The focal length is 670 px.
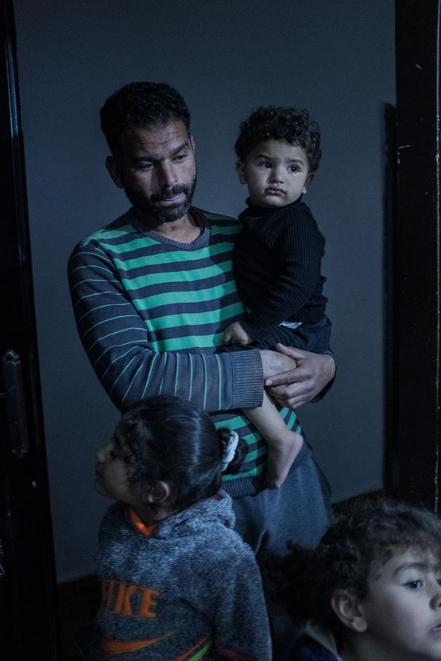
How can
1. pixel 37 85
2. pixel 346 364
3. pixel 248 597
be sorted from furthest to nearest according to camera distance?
pixel 346 364, pixel 37 85, pixel 248 597

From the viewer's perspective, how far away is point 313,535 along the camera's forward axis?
4.98ft

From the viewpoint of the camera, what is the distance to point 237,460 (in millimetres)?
1389

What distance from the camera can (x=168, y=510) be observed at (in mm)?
1319

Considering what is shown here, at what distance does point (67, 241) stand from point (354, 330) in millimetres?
1654

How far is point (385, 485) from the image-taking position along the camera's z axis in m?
3.96

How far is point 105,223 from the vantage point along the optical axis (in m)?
2.86

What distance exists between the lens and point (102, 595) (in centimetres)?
135

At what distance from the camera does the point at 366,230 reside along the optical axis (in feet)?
12.0

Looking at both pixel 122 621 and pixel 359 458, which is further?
pixel 359 458

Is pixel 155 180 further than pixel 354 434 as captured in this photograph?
No

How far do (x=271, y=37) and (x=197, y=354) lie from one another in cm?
240

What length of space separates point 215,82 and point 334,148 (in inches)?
29.1

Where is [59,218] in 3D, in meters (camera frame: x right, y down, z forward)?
(-0.67, -0.47, 2.80)

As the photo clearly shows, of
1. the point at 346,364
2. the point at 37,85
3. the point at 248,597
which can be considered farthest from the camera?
the point at 346,364

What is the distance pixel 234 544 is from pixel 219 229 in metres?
0.72

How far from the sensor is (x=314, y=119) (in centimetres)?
335

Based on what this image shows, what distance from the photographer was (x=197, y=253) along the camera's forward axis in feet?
4.88

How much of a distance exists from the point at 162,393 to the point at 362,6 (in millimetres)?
2992

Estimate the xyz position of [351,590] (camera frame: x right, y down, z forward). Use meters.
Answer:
(0.24, 0.47, 1.21)

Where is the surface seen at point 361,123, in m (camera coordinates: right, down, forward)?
(0.75, -1.09, 3.56)

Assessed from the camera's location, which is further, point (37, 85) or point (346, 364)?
point (346, 364)

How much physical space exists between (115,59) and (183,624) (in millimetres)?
2329
